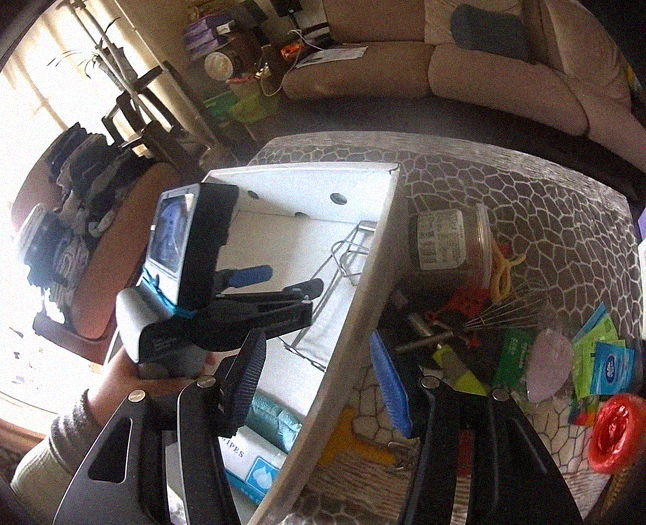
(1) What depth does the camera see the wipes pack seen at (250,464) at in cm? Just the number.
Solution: 18.6
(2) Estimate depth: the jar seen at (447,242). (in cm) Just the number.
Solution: 19.7
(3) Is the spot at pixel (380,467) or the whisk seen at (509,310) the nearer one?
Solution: spot at pixel (380,467)
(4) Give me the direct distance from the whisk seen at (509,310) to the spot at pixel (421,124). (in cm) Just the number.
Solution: 78.5
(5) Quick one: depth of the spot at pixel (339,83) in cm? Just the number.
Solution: 73.6
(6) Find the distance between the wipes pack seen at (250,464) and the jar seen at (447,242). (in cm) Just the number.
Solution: 28.6
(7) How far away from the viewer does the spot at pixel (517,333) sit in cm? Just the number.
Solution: 20.2
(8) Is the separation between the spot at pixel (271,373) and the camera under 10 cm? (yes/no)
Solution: No
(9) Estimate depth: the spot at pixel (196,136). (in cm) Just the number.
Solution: 110.4
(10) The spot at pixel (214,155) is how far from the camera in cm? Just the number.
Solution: 104.7
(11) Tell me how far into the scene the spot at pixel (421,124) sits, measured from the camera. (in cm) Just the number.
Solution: 73.3
